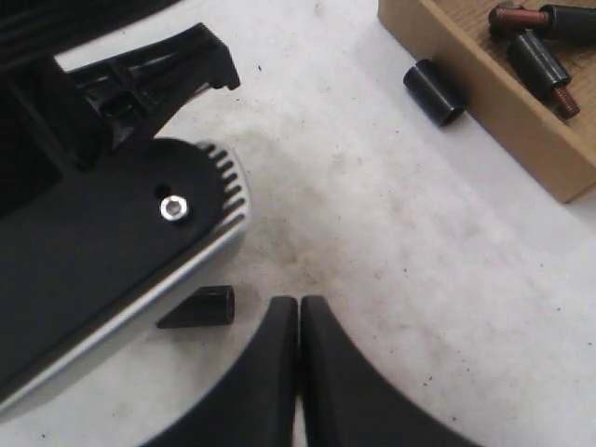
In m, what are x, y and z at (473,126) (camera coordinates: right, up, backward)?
(0.095, 0.042, -0.249)

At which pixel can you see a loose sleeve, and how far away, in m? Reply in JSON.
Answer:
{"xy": [435, 91], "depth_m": 0.241}

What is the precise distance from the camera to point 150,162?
0.311ft

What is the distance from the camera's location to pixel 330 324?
99 mm

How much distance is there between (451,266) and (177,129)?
0.16 m

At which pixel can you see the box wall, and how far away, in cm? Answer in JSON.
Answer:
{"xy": [484, 106], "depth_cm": 23.5}

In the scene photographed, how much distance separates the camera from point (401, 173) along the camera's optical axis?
9.51 inches

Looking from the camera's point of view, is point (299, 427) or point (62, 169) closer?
point (62, 169)

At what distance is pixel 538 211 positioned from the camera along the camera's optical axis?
0.23m

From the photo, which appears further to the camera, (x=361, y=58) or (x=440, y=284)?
(x=361, y=58)

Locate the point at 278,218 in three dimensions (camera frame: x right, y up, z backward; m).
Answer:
(-0.010, -0.008, -0.235)

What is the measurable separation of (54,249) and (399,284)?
16.7 centimetres

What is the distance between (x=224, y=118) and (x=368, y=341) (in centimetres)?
14.2

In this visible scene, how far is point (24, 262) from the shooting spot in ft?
0.28

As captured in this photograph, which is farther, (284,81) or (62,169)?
(284,81)

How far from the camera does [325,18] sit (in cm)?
28.1

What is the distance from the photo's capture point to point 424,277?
0.22 meters

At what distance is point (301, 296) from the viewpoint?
0.723ft

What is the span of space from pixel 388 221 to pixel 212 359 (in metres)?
0.11
